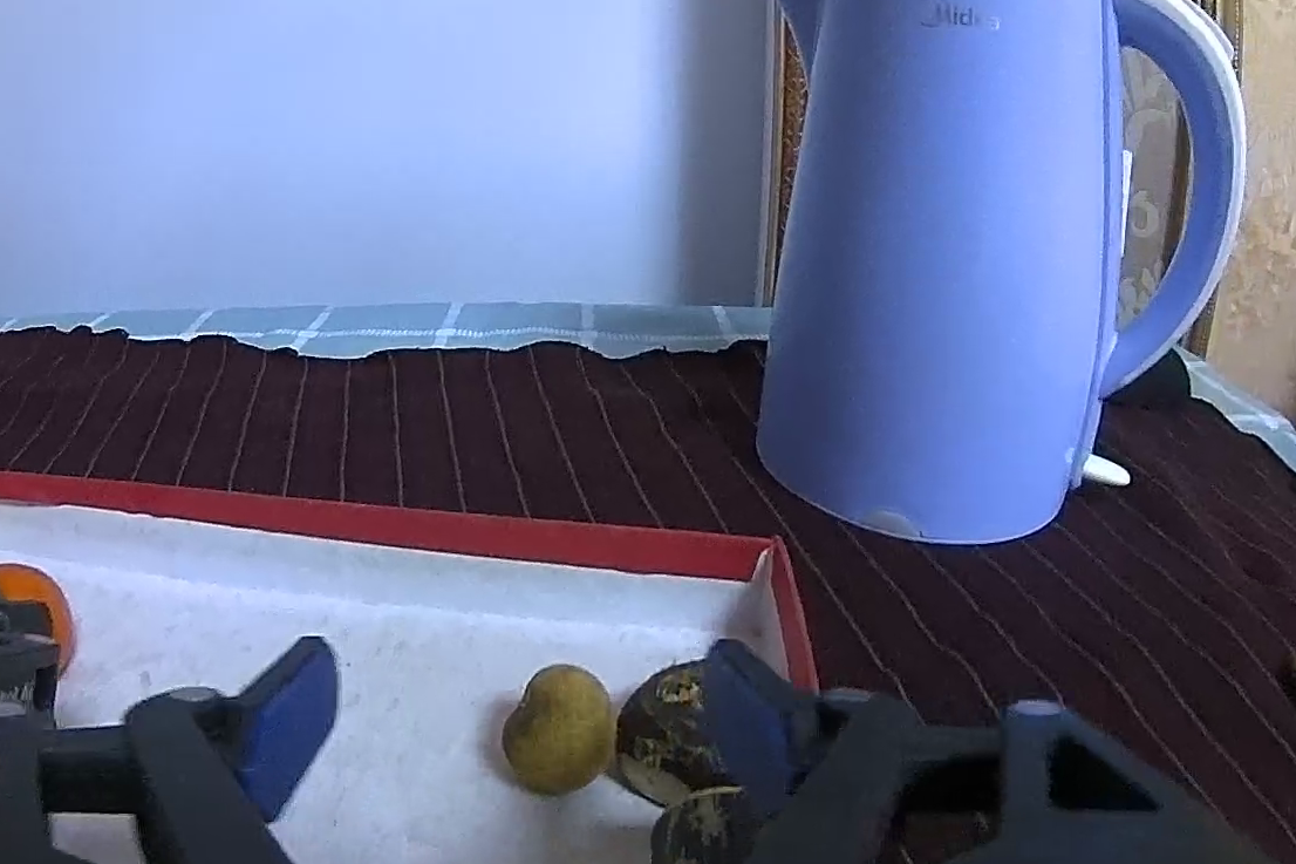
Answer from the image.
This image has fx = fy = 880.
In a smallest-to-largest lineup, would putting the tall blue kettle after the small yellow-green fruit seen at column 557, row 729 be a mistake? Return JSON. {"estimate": "no"}
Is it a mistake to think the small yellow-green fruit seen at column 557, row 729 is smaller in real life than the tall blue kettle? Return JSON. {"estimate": "no"}
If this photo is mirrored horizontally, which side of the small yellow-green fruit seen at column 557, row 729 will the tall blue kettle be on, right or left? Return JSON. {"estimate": "left"}
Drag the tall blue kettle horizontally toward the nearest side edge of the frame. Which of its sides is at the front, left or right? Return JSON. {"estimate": "right"}
